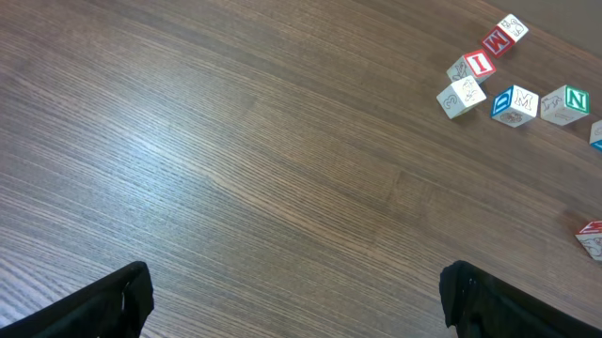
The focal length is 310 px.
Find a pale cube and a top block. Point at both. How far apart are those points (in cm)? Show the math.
Pale cube: pixel (463, 95), depth ≈ 31.6 cm
Top block: pixel (511, 29), depth ≈ 35.4 cm
Gap in the image plane ≈ 11.7 cm
Depth gap = 35.4 − 31.6 = 3.8 cm
Distance = √(gap in the image plane² + depth gap²) = √(11.7² + 3.8²) = 12.3 cm
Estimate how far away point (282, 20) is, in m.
0.35
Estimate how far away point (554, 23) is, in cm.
41.0
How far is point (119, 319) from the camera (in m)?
0.08
